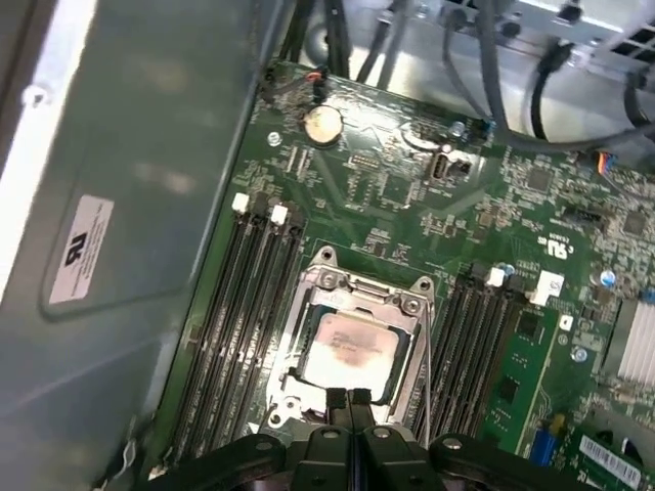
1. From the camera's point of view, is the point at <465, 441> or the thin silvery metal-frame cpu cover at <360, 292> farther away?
the thin silvery metal-frame cpu cover at <360, 292>
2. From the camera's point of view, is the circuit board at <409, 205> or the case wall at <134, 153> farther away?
the circuit board
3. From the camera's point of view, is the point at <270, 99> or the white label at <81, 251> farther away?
the point at <270, 99>
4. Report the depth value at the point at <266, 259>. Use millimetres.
219 mm
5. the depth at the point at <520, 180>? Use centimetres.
22.3 cm
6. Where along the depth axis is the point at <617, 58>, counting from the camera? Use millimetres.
232 mm
